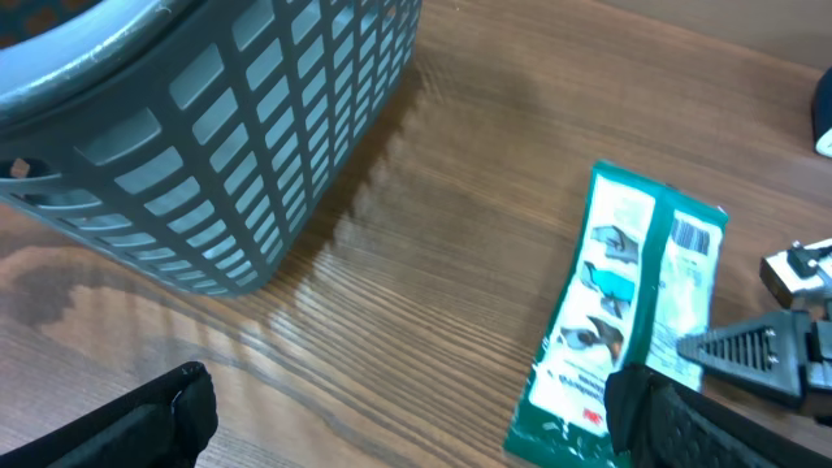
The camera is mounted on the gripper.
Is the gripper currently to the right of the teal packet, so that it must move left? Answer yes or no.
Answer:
No
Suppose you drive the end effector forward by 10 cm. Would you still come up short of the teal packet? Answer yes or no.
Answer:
Yes
